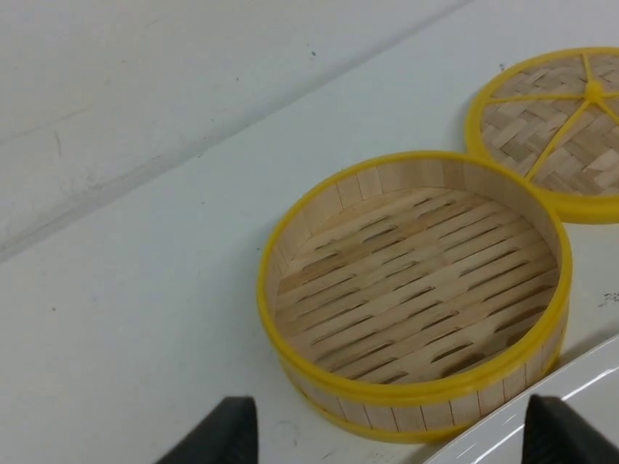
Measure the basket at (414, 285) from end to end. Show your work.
Actual span ≈ 22.5 cm
Edges: (287, 374), (546, 206)
Span in pixels = sqrt((546 - 287)^2 + (374 - 206)^2) = 309 px
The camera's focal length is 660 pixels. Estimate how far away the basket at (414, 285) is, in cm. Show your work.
Distance from the camera = focal length * actual span / span in pixels = 660 * 22.5 / 309 = 48.1 cm
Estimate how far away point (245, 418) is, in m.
0.11
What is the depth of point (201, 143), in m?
0.69
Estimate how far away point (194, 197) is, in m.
0.65
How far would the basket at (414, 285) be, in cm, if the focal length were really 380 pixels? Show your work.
Distance from the camera = focal length * actual span / span in pixels = 380 * 22.5 / 309 = 27.7 cm
